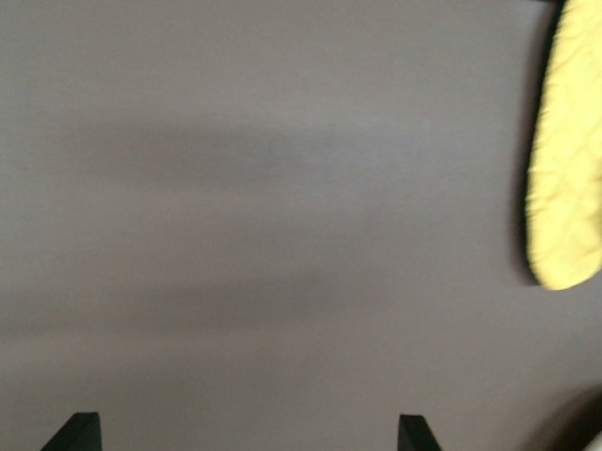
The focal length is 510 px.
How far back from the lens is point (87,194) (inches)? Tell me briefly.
From the lens, point (87,194) is about 10.4 inches away.
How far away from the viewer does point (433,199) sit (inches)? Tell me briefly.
From the viewpoint of this photo, point (433,199) is 14.4 inches away.
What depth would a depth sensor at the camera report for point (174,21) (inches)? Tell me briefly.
Relative to the camera, point (174,21) sits at a depth of 10.7 inches.
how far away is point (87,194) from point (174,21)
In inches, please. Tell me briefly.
distance from point (174,21) to point (87,194) is roughly 4.1 inches
